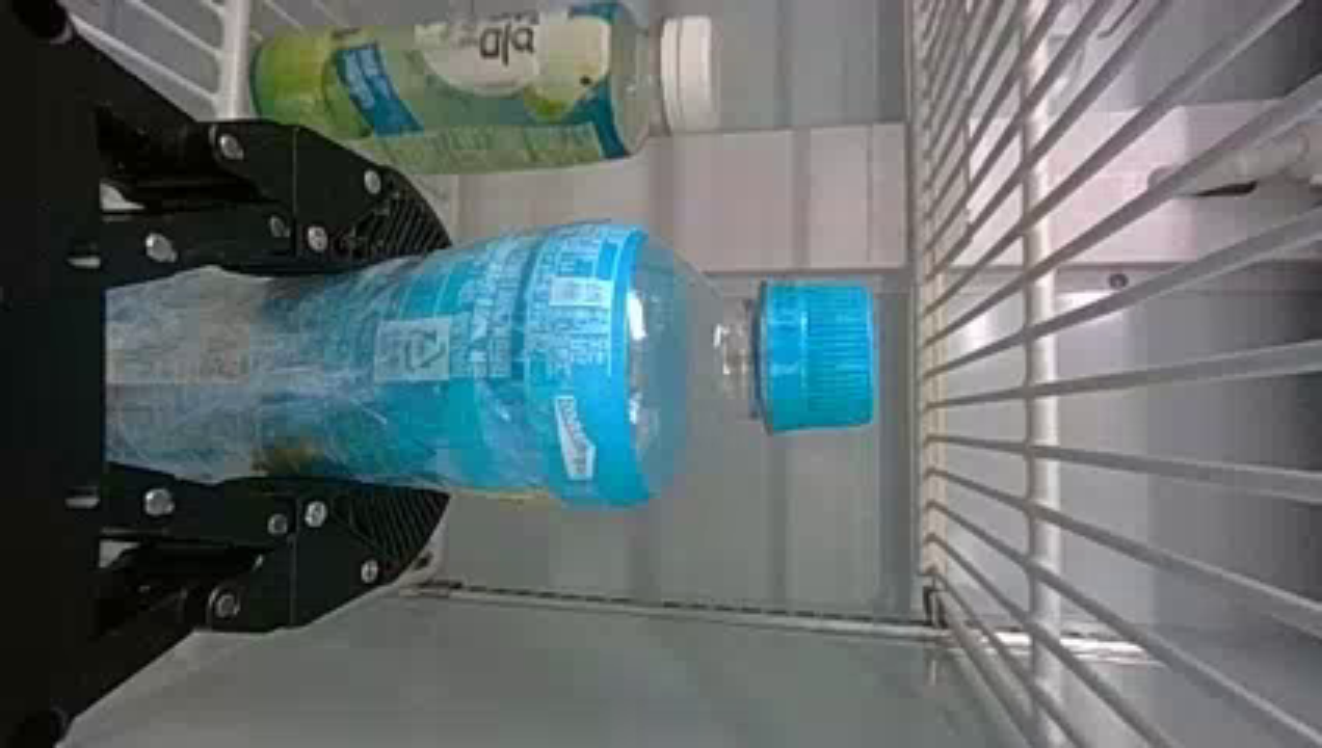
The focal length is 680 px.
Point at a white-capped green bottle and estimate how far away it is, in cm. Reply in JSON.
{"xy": [512, 91], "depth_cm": 23.8}
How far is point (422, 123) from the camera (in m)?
0.254
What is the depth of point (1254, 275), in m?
0.341
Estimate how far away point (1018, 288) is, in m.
0.207
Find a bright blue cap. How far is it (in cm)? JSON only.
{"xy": [818, 331], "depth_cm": 13.9}
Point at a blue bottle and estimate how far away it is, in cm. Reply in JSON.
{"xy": [503, 366], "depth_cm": 12.5}
